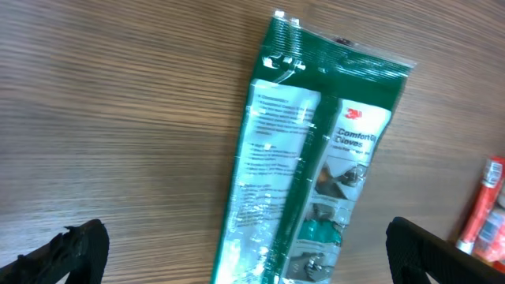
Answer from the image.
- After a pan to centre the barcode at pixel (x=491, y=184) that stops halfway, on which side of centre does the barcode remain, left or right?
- right
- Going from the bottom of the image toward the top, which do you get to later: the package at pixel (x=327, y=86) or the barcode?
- the package
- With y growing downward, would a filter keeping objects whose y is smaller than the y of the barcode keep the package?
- yes
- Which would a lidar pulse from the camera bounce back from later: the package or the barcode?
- the barcode
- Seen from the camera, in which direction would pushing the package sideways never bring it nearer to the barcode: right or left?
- left
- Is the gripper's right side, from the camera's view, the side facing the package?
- yes
